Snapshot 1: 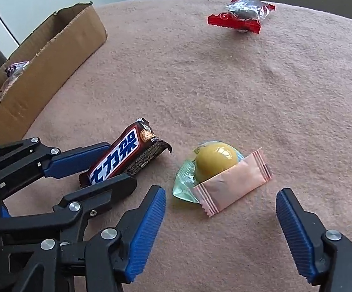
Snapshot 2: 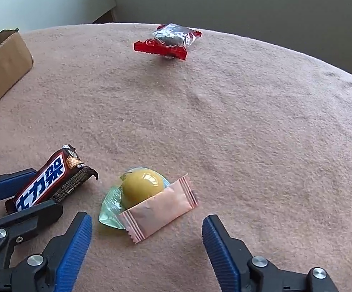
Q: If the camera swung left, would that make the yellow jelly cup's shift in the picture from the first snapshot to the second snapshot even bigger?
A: no
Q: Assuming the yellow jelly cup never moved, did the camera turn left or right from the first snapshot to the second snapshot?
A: right
